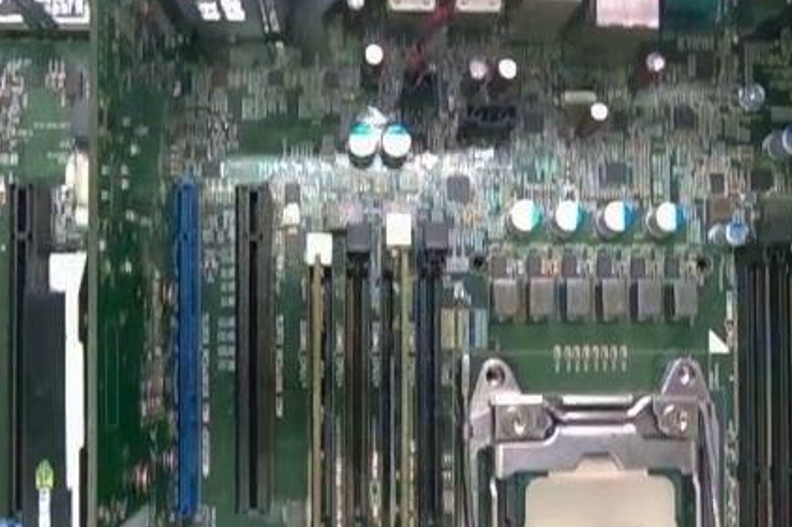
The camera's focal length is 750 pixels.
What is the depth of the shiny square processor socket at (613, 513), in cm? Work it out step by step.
Physical size ~ 7.3 cm
Opposite edges: (468, 513), (723, 513)
Size in pixels = 723 - 468 = 255 px
Distance from the camera = focal length * physical size / size in pixels = 750 * 7.3 / 255 = 21.5 cm
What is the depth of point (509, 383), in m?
0.211
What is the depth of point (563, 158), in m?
0.215
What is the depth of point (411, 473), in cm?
20.9
